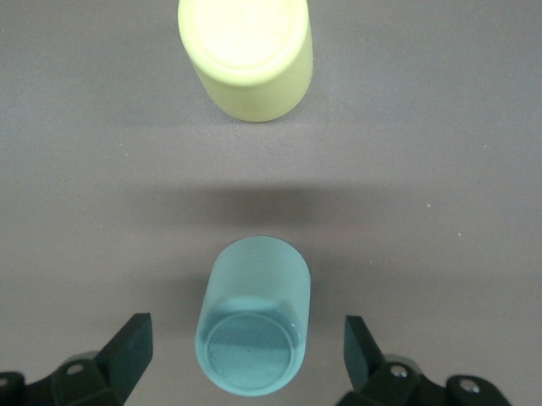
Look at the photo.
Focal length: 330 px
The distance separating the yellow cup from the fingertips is 12.9 cm.
